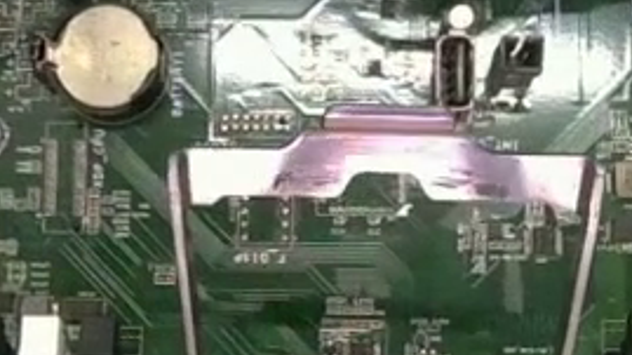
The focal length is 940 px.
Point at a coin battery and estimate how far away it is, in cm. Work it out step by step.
Location: (104, 55)
Endpoints: (70, 14), (142, 116)
Size in pixels = √((142 - 70)² + (116 - 14)²) = 125 px
Real size ≈ 2.3 cm
Depth = focal length × real size / size in pixels = 940 × 2.3 / 125 = 17.3 cm
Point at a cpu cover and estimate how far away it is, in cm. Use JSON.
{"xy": [301, 168], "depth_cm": 13.1}
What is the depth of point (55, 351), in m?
0.159
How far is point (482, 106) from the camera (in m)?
0.178
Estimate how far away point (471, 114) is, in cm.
17.7
